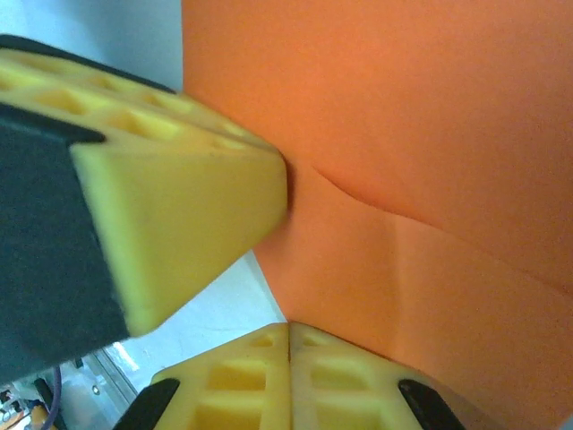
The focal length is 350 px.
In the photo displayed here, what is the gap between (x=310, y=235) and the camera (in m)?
0.077

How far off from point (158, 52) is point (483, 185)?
87 millimetres

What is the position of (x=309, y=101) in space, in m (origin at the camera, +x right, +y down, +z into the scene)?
(0.005, -0.021, 0.066)

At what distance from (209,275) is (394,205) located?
0.036 metres

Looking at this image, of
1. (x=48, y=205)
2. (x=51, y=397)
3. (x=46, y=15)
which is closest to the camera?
(x=48, y=205)

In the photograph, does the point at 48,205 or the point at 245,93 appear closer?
the point at 48,205

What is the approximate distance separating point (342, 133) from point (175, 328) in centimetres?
12.2

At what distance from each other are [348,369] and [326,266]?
2.1cm

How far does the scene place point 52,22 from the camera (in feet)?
0.446

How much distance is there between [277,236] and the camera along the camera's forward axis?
0.085m

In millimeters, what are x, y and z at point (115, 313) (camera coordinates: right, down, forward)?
(-28, 16, 57)

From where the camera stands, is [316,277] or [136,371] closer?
[316,277]

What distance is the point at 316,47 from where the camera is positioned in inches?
2.46

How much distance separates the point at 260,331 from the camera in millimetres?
84

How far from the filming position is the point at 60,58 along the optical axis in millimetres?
77

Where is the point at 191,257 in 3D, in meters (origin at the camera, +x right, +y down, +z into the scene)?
(-0.016, 0.007, 0.061)

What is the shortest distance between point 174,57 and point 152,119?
36mm

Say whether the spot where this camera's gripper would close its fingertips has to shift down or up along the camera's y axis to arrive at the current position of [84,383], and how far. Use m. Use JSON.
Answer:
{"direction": "down", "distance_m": 0.136}

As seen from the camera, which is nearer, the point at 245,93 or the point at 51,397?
the point at 245,93

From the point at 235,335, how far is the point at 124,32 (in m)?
0.100

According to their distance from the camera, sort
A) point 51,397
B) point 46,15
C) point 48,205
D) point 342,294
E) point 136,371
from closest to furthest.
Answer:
point 48,205 → point 342,294 → point 46,15 → point 136,371 → point 51,397

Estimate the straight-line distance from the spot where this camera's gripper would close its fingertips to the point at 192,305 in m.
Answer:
0.053

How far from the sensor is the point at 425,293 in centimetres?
6.2

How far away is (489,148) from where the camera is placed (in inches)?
1.91

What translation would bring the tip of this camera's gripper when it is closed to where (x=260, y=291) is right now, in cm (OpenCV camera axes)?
(-0.8, -1.2, 0.5)

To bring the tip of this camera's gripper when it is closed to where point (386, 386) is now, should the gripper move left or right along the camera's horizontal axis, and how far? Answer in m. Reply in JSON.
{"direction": "right", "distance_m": 0.017}

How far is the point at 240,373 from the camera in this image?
0.072 metres
